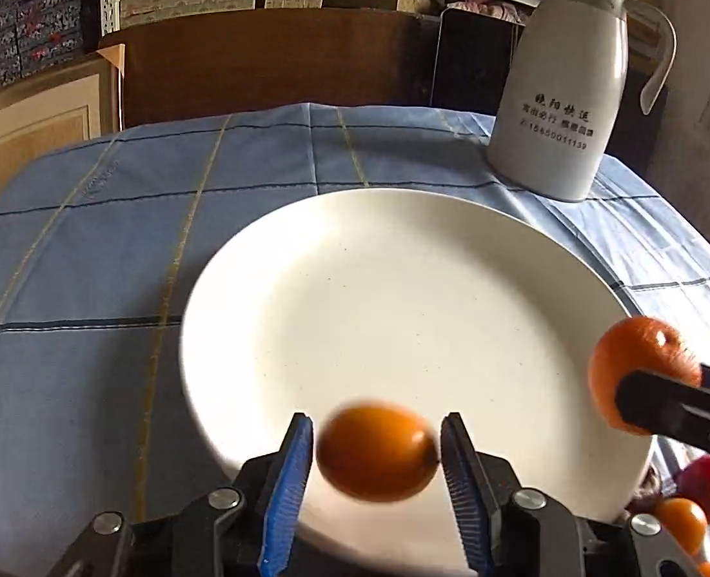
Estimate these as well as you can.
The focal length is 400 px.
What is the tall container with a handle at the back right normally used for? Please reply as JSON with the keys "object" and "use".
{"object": "jug", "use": "holding and pouring drinks or water"}

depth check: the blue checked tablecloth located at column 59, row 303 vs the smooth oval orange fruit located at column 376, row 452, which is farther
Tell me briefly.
I'd go with the blue checked tablecloth.

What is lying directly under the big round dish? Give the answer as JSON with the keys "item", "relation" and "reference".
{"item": "blue cloth with lines", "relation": "under", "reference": "big round dish"}

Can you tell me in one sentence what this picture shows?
A gripper holds a small orange fruit over a large white plate on a blue cloth-covered table, with more fruit at the right and a pale jug behind.

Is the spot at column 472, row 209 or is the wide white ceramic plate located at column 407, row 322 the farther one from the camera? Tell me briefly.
The spot at column 472, row 209, I'd say.

